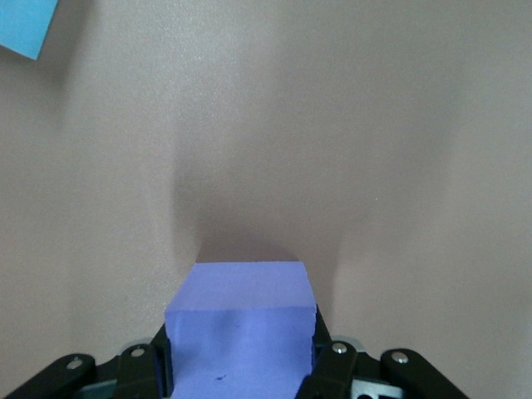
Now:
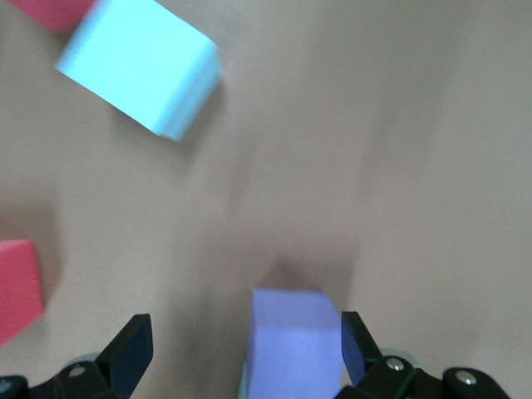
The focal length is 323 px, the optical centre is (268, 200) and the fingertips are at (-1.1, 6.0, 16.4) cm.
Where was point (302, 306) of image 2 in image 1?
[259, 278]
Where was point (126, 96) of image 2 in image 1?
out of view
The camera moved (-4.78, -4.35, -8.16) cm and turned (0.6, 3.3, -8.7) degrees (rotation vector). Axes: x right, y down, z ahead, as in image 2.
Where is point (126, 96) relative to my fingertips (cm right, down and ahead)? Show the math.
Match in image 1: out of view, so can't triangulate
Depth by eye ≈ 17.3 cm
Right of the camera = (x - centre x) · depth / focal length = (126 - 268) · 17.3 / 323 = -7.6 cm
Down from the camera = (y - centre y) · depth / focal length = (96 - 200) · 17.3 / 323 = -5.6 cm
Offset = (right, down, depth) - fingertips = (-7.6, -5.6, 17.3) - (-1.1, 6.0, 16.4) = (-6.5, -11.6, 0.9) cm
Is that point where the fingertips would close? no
